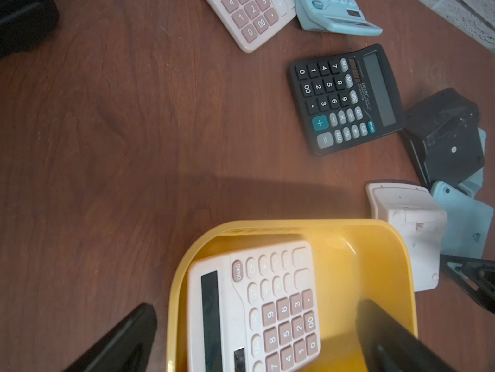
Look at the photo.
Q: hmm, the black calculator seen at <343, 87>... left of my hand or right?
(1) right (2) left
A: (1) right
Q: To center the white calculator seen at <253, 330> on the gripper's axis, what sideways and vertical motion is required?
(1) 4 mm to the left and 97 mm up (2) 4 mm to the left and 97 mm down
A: (2) 4 mm to the left and 97 mm down
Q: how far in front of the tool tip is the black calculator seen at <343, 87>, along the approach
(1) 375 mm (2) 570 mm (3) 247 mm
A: (3) 247 mm
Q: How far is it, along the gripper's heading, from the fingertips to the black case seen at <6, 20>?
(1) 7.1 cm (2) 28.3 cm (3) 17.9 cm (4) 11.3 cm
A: (4) 11.3 cm
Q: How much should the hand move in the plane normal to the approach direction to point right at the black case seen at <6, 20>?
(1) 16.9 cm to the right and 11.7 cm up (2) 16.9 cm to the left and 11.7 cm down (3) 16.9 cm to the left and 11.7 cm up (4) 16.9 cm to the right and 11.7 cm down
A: (3) 16.9 cm to the left and 11.7 cm up
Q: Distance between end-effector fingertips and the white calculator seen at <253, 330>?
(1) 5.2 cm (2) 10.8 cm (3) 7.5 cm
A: (2) 10.8 cm
